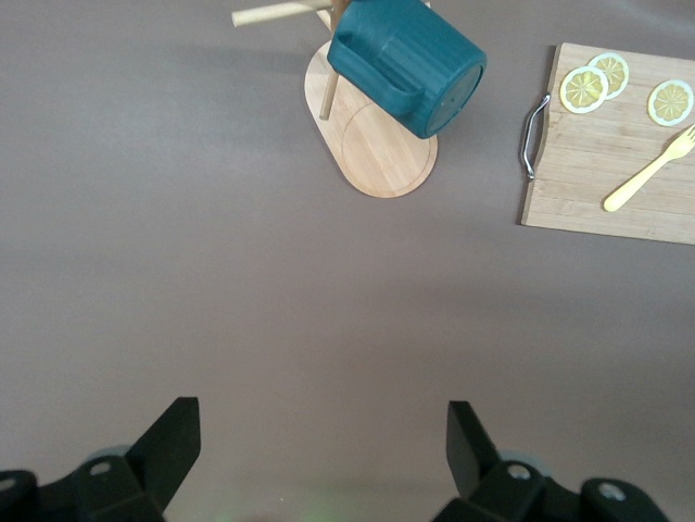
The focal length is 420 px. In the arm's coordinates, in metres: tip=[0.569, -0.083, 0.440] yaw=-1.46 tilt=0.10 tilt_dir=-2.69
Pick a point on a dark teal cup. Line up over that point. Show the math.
Dark teal cup: at (394, 48)
Going straight down, the gripper lands at: (333, 253)
Offset right in the picture ≈ 0.050 m
Offset up in the picture ≈ 0.186 m
Picture right, in the arm's axes = (cos(yaw), sin(yaw)) = (cos(-1.46), sin(-1.46)) = (0.111, -0.994)
Picture up, in the arm's axes = (-sin(yaw), cos(yaw)) = (0.994, 0.111)
Move = offset right * picture right + offset up * picture up = 0.050 * (0.111, -0.994) + 0.186 * (0.994, 0.111) = (0.190, -0.029) m
Target = tip + move = (0.569, -0.083) + (0.190, -0.029) = (0.759, -0.112) m
Length of the move = sqrt(0.190^2 + (-0.029)^2) = 0.192 m
Already lined up (within 0.02 m)? 0.192 >= 0.02, so no
